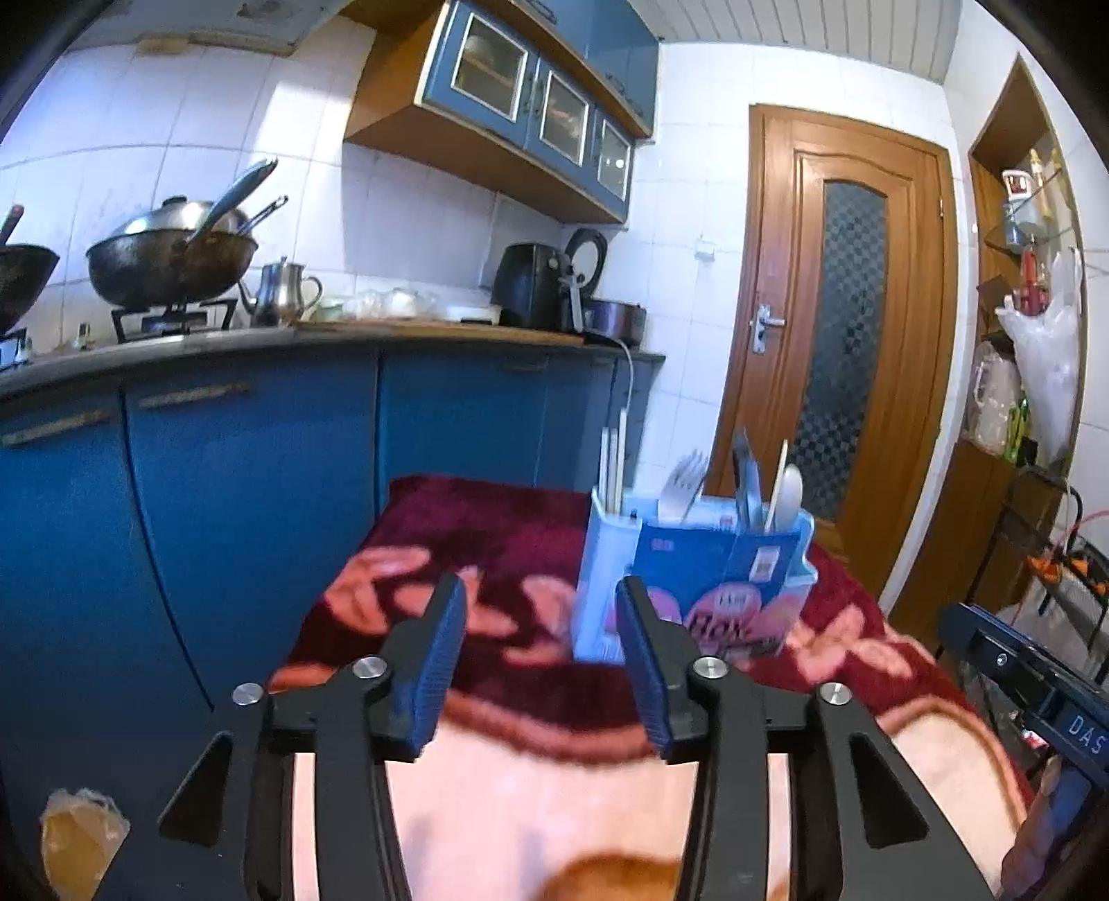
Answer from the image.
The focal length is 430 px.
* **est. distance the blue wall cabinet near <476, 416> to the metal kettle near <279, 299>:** 52.2 cm
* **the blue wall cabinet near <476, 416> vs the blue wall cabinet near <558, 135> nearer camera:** The blue wall cabinet near <476, 416>
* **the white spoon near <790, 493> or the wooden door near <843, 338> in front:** The white spoon
